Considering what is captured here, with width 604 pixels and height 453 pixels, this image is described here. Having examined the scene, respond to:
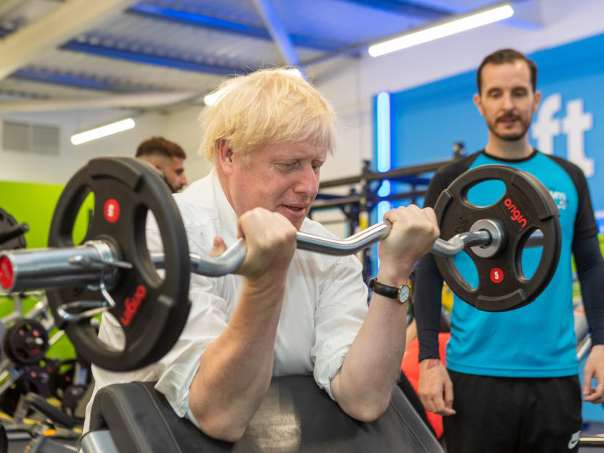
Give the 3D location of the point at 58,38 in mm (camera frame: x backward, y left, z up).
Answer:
(-7652, 2578, 1986)

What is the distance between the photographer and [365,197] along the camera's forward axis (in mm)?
5463

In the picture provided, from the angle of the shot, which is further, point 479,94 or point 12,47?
point 12,47

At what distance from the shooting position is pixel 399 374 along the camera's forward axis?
5.02 feet

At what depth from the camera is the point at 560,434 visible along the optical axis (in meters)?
1.88

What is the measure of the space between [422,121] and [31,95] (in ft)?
21.2

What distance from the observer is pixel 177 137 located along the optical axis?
12232 millimetres

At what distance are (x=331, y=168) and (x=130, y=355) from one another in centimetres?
897

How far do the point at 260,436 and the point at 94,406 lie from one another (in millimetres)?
295

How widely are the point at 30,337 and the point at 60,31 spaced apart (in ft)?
12.5

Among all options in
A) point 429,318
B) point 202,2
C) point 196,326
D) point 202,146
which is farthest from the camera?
point 202,2

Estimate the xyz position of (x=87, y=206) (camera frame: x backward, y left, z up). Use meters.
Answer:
(-9.56, 2.83, 0.26)

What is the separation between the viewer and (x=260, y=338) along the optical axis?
3.75 ft

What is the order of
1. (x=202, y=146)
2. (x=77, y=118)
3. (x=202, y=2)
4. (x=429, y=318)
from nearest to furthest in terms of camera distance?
(x=202, y=146) → (x=429, y=318) → (x=202, y=2) → (x=77, y=118)

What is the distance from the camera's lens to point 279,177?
1346mm

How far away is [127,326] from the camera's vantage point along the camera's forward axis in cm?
96

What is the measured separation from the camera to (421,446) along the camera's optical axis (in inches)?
56.8

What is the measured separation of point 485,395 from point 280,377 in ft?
2.40

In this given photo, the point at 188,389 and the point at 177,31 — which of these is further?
the point at 177,31

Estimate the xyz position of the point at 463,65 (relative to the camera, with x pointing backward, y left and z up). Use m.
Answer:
(-8.23, -1.83, 1.82)

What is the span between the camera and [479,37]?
8119 mm

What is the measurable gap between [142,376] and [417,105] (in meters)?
7.04
